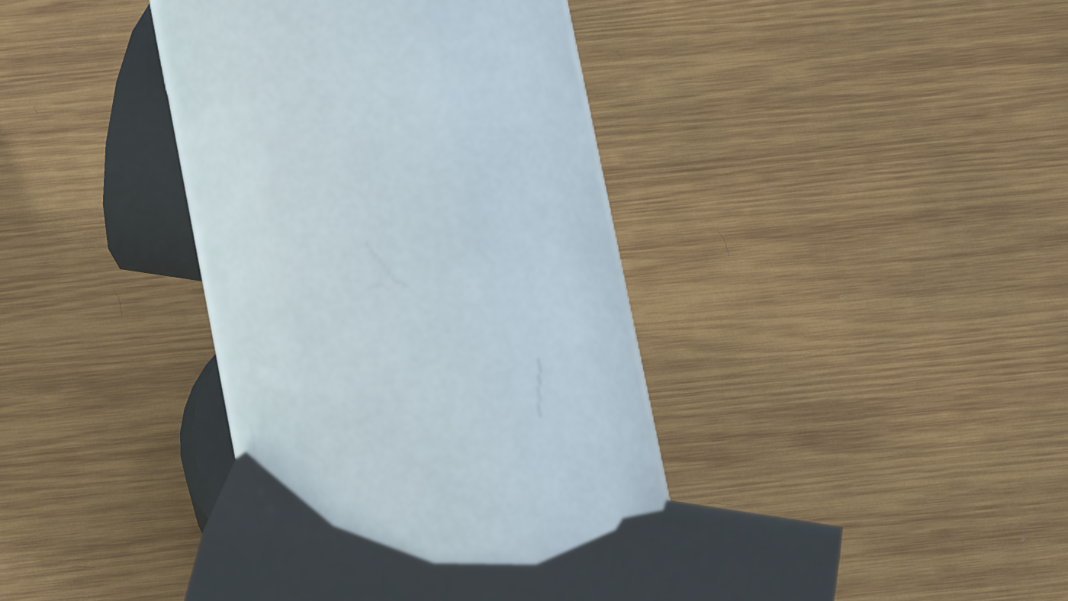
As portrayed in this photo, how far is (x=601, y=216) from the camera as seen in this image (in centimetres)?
37.3

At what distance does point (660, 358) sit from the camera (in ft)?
2.992

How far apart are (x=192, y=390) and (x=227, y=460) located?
27 millimetres

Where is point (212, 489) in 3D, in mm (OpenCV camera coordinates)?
(-88, 52, 855)

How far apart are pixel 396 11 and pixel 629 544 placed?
6.7cm

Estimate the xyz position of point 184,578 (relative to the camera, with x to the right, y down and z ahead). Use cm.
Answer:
(-9.8, 7.8, 88.0)

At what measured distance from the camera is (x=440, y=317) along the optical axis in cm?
35.6

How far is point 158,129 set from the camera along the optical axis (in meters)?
0.720

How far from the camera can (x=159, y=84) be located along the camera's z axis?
0.721 meters

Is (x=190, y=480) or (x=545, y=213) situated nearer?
(x=545, y=213)

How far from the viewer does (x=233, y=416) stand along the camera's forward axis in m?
0.375

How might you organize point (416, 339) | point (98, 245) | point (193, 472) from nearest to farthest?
point (416, 339)
point (193, 472)
point (98, 245)

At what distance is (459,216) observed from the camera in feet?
1.176

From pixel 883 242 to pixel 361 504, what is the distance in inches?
23.20

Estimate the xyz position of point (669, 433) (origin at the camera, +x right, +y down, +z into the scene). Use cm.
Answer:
(3.9, 3.8, 89.9)

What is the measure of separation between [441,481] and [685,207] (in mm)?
590

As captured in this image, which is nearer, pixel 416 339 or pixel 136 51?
pixel 416 339

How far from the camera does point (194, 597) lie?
0.350m

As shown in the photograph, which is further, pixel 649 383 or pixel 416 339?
pixel 649 383

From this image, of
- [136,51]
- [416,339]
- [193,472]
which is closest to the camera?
[416,339]

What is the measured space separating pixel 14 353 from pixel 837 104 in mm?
259

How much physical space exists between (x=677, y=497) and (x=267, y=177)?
536 mm

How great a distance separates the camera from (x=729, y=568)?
1.162 feet
